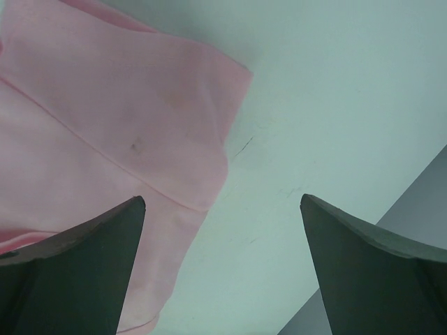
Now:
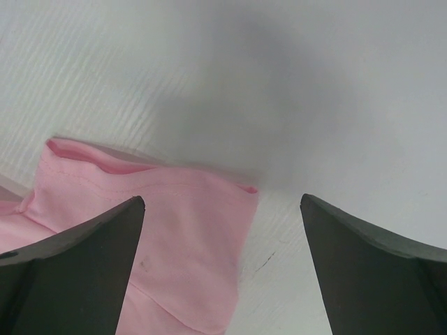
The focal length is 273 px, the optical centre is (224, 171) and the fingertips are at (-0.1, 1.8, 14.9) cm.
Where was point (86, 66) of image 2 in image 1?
out of view
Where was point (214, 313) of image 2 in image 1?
[205, 191]
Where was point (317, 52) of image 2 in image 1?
out of view
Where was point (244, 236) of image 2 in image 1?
[233, 118]
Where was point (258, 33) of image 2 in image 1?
out of view
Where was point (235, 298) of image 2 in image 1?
[224, 176]
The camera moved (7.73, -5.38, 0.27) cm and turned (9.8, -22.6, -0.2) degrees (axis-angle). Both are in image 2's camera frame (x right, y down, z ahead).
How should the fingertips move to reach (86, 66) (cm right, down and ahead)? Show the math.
Same point in image 1: out of view, so can't triangulate
Depth ≈ 16.3 cm
Right of the camera = (x − centre x) × depth / focal length = (86 − 224) × 16.3 / 273 = -8.2 cm
Down from the camera = (y − centre y) × depth / focal length = (66 − 171) × 16.3 / 273 = -6.3 cm
From the fingertips = (right, down, depth) − fingertips = (-8.2, -6.3, 16.3) − (-0.1, 1.8, 14.9) = (-8.1, -8.1, 1.4) cm
Between the fingers? no
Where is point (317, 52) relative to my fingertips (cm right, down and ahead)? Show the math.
Same point in image 1: out of view, so can't triangulate
Depth ≈ 17.0 cm
Right of the camera = (x − centre x) × depth / focal length = (317 − 224) × 17.0 / 273 = 5.8 cm
Down from the camera = (y − centre y) × depth / focal length = (52 − 171) × 17.0 / 273 = -7.4 cm
From the fingertips = (right, down, depth) − fingertips = (5.8, -7.4, 17.0) − (-0.1, 1.8, 14.9) = (5.9, -9.2, 2.1) cm
Between the fingers? no
